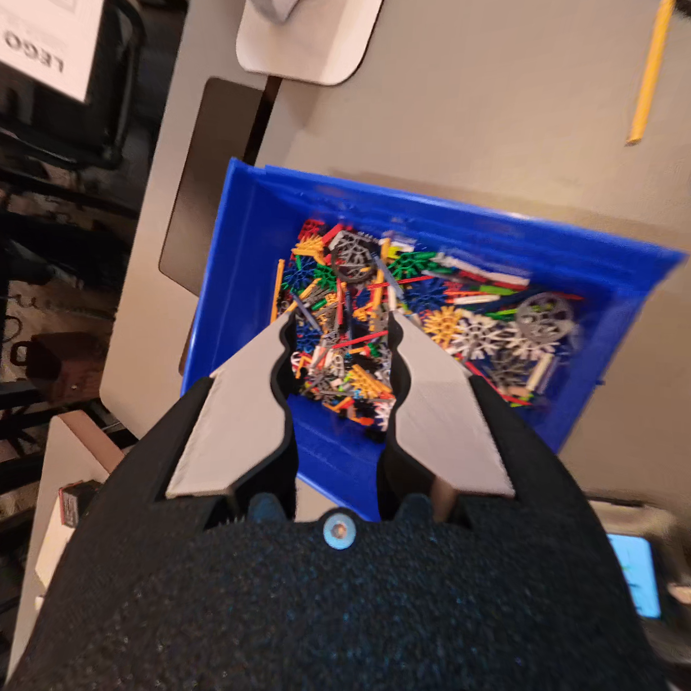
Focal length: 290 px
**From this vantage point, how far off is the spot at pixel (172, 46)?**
The depth of the spot at pixel (172, 46) is 54.6 inches.

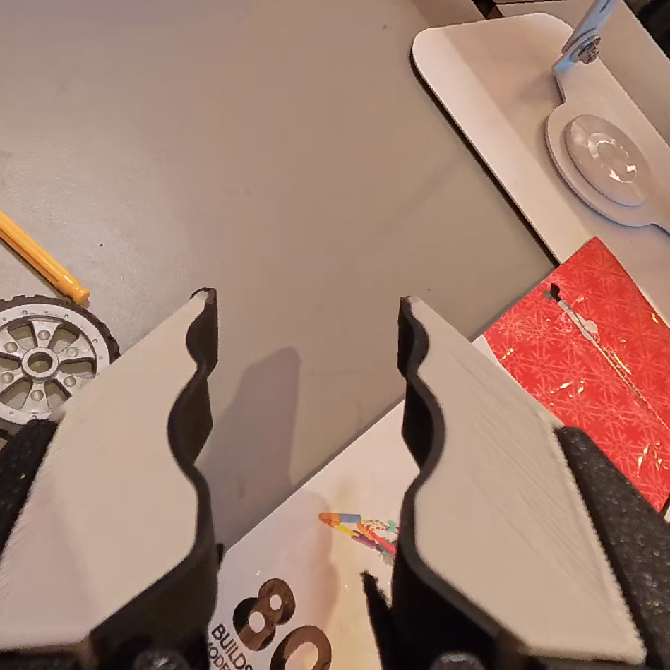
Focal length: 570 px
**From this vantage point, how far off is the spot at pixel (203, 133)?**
The depth of the spot at pixel (203, 133) is 9.2 inches.

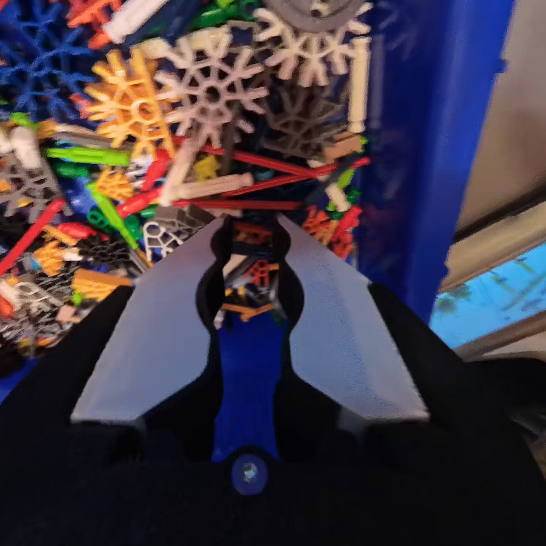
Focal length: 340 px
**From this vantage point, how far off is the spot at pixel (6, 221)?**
The depth of the spot at pixel (6, 221) is 5.4 inches.

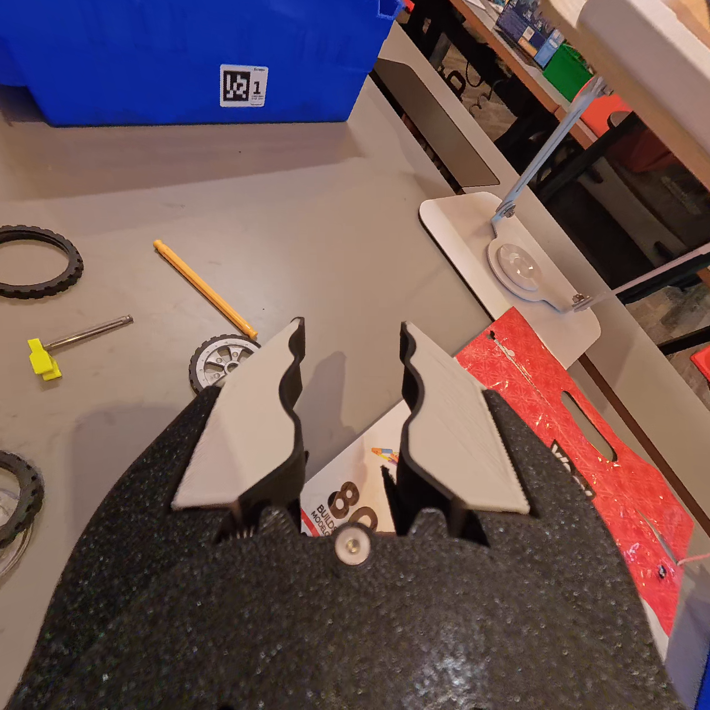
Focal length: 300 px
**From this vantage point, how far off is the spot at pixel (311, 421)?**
The depth of the spot at pixel (311, 421) is 7.3 inches.

